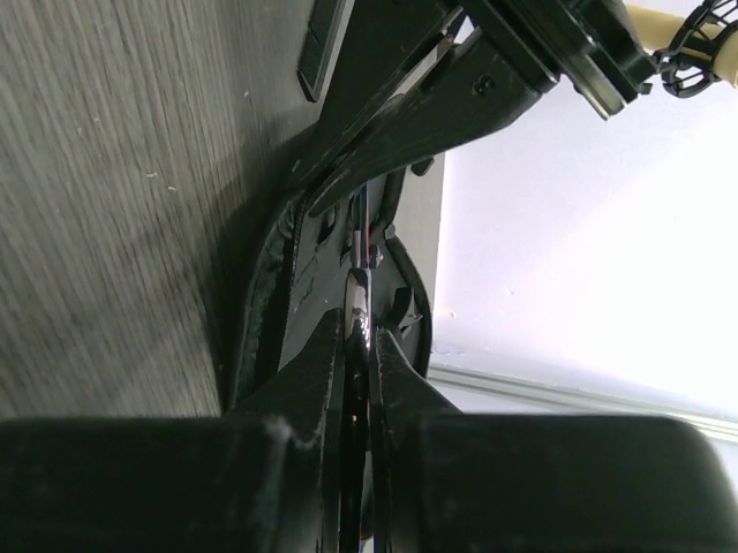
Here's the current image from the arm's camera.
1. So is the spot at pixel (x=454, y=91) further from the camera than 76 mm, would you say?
Yes
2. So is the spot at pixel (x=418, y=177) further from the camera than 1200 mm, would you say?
No
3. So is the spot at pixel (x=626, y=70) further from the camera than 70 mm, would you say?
Yes
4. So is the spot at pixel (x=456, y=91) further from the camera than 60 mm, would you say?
Yes
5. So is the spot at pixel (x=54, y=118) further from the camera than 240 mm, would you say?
No
